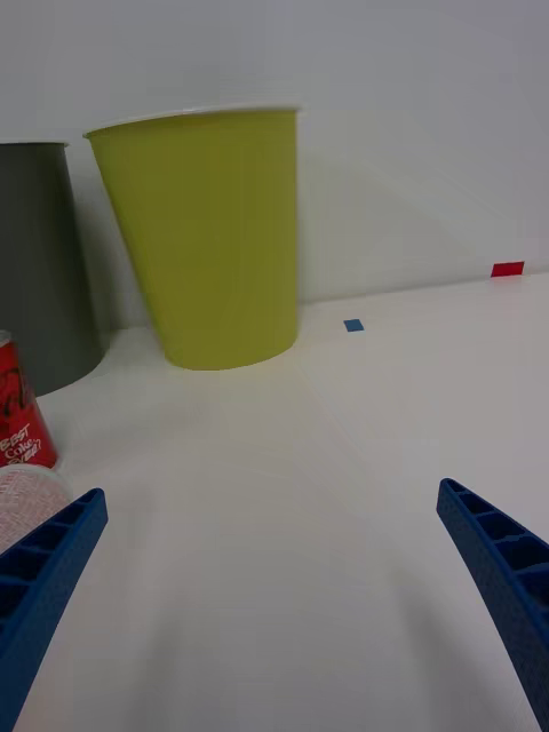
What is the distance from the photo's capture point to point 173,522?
0.273 meters

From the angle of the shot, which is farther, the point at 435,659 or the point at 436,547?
the point at 436,547

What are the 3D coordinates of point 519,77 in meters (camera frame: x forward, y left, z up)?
(0.510, -0.284, 0.333)

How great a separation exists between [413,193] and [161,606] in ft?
1.749

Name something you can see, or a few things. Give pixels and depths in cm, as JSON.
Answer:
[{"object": "gray bin", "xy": [40, 263], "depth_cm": 41.7}, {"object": "short red can", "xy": [21, 410], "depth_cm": 30.1}, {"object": "slim pale can", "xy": [23, 498], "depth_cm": 22.9}, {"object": "light green bin", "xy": [207, 236], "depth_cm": 39.2}]

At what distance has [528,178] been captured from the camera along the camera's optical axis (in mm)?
567

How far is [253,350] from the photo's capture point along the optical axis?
1.496ft

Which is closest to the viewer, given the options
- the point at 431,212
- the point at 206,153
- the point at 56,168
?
the point at 206,153

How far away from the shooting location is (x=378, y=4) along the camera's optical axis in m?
0.466

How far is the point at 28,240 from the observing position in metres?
0.402

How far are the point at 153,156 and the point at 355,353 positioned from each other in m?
0.257

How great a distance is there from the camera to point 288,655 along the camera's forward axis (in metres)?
0.193

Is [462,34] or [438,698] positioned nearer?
[438,698]

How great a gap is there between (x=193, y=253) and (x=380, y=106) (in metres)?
0.300

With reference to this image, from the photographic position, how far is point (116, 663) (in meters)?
0.198

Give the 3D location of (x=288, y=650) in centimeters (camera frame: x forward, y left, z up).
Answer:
(19.5, -0.7, -12.4)

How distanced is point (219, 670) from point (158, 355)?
14.70 inches

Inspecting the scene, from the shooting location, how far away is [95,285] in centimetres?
58.1
